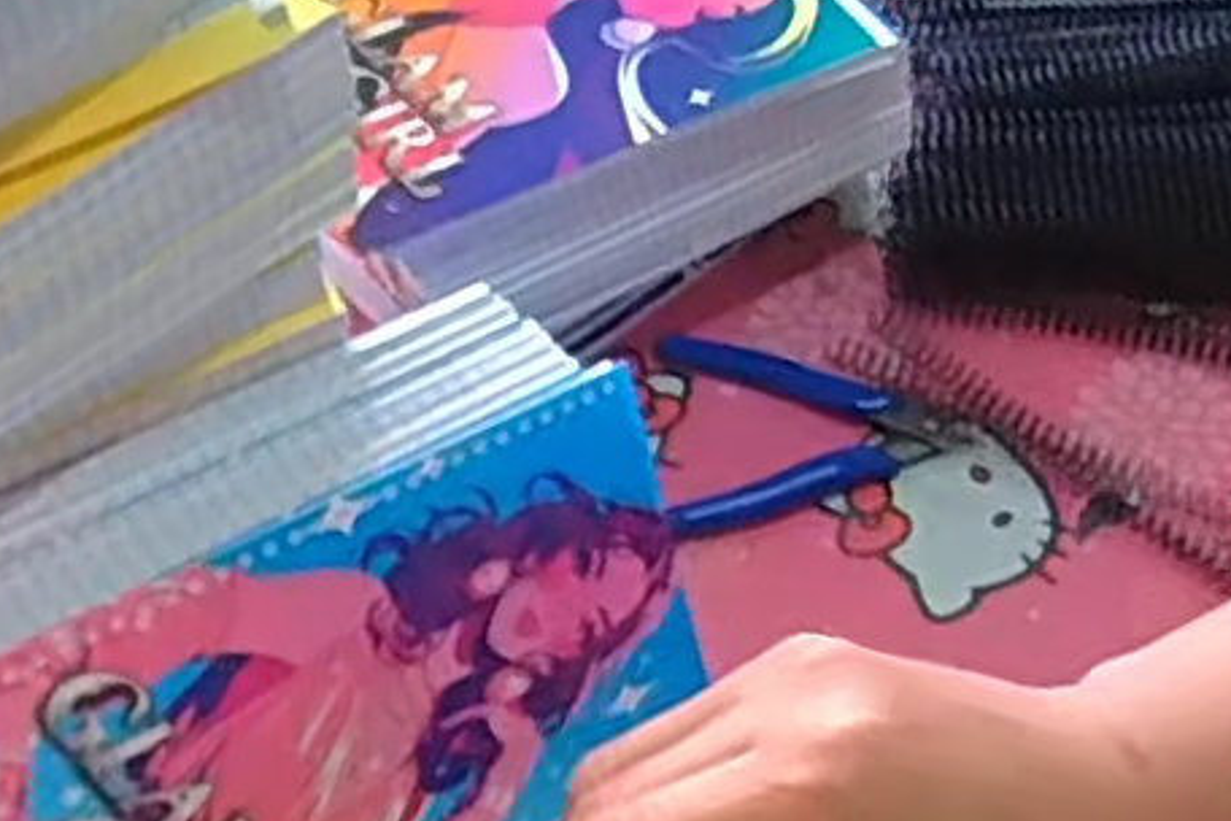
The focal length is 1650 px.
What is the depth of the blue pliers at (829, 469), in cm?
61.4
